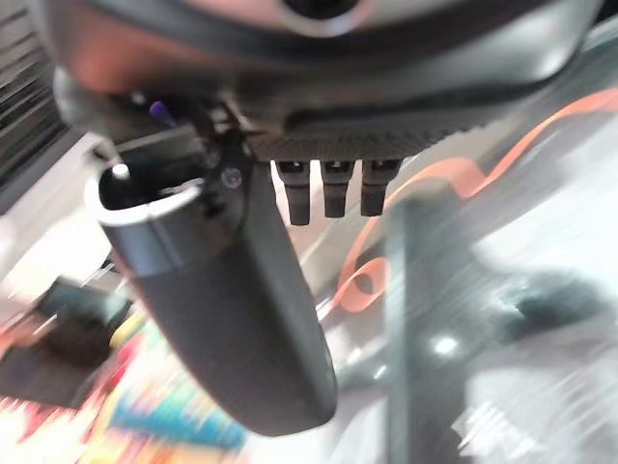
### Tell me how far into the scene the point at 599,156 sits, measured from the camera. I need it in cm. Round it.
18 cm

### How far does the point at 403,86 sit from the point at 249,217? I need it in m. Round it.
0.04 m

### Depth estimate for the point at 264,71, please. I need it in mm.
43 mm

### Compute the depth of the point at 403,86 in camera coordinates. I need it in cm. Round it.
4 cm

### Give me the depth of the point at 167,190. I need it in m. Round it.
0.06 m

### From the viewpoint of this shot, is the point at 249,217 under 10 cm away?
yes

